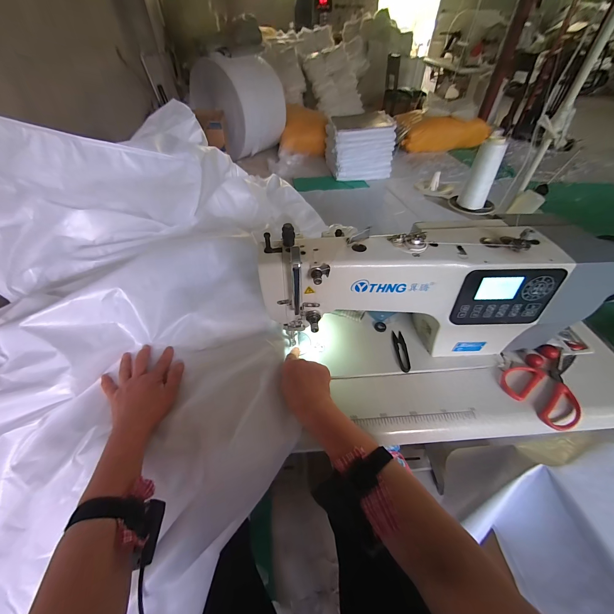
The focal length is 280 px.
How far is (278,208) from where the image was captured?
124.7 centimetres

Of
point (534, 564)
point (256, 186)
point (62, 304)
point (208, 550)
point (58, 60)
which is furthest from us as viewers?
point (58, 60)

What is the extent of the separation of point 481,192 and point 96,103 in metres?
2.444

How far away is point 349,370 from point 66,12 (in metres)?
2.724

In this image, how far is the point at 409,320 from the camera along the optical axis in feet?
2.033

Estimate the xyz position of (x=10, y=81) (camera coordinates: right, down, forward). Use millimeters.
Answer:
(-1328, -1012, 1237)

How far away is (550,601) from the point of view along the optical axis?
663 mm

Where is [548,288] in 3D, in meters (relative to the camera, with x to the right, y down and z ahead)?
(0.370, -0.028, 0.424)

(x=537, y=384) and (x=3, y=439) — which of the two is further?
(x=537, y=384)

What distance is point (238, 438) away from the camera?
1.395 feet

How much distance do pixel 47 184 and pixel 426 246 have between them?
0.845 metres

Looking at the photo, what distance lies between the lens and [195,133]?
1.217m

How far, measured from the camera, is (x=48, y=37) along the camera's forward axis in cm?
151.8

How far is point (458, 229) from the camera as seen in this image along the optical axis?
1.551 feet

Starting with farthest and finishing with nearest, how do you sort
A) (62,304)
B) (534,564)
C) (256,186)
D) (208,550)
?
(256,186) > (534,564) > (62,304) > (208,550)

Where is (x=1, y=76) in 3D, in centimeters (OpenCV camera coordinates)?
(-132.5, -100.0, 119.8)

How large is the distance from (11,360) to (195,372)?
0.949ft

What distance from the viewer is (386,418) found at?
0.469 meters

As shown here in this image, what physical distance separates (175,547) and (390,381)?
16.14 inches

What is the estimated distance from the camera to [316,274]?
383mm

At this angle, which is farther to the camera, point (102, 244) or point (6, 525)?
point (102, 244)

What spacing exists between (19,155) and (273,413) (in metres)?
0.786

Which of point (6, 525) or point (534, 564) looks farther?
point (534, 564)
